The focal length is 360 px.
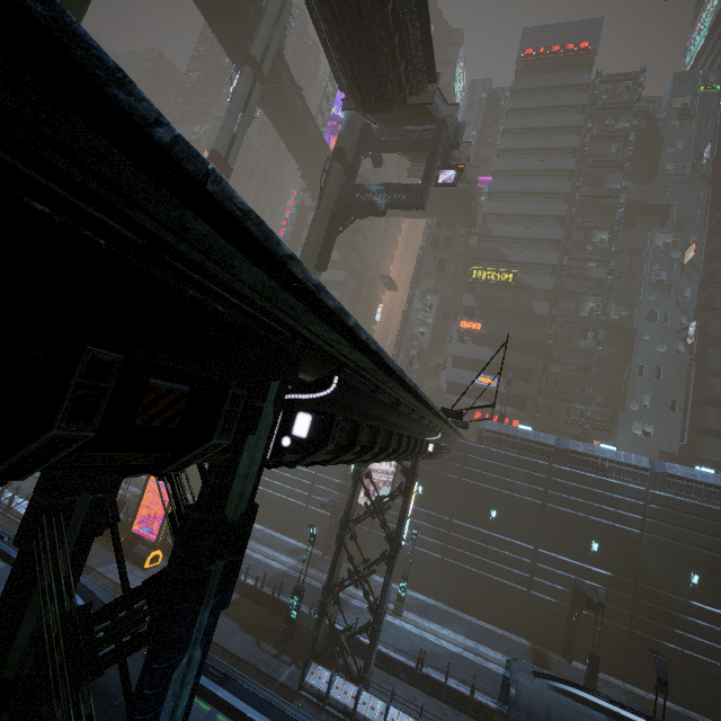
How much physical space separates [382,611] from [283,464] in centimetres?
1351

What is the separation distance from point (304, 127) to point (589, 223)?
36123 mm

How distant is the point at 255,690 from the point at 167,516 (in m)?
16.2

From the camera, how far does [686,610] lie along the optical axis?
2239 centimetres

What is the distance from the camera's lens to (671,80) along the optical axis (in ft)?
143

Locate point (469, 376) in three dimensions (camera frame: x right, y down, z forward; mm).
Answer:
(11874, 1784, 39375)

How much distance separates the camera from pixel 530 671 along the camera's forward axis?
20.9m

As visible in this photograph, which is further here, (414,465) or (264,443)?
(414,465)

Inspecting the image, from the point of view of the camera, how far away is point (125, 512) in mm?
25609

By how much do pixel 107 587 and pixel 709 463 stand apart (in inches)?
1963

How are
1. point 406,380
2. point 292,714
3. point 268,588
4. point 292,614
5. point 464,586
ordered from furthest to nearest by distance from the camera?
point 464,586, point 268,588, point 292,614, point 292,714, point 406,380

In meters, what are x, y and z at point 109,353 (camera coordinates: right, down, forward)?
(-1.57, -0.05, 2.26)

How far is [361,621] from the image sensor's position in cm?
2138

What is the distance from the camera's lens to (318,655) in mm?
16812

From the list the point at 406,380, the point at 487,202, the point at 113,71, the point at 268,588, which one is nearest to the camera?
the point at 113,71

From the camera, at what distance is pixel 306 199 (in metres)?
55.4

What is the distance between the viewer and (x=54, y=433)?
81.2 inches

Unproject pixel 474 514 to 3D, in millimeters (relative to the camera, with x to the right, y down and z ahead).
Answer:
(8738, 11750, 27547)

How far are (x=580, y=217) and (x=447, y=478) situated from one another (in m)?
37.0

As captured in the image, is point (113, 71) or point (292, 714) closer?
point (113, 71)

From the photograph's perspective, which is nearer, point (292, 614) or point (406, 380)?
point (406, 380)

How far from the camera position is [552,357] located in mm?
38188

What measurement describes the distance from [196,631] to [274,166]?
8203 centimetres
